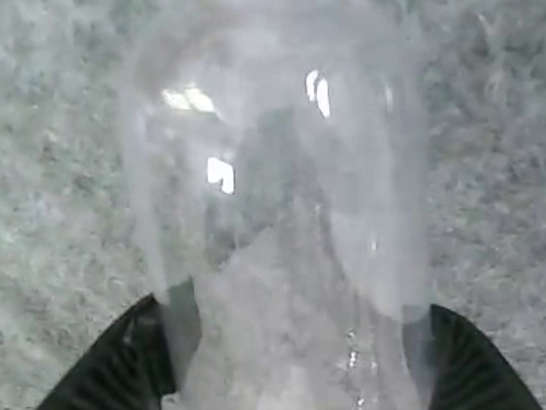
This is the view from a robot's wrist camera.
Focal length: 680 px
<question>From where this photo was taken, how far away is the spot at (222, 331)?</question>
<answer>0.141 meters</answer>
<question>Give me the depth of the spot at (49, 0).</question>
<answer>0.137 meters</answer>
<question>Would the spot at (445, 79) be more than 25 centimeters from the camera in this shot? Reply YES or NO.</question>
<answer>NO</answer>
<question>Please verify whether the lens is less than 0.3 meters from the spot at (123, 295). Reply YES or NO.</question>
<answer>YES</answer>
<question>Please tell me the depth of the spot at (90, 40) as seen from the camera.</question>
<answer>0.139 meters</answer>
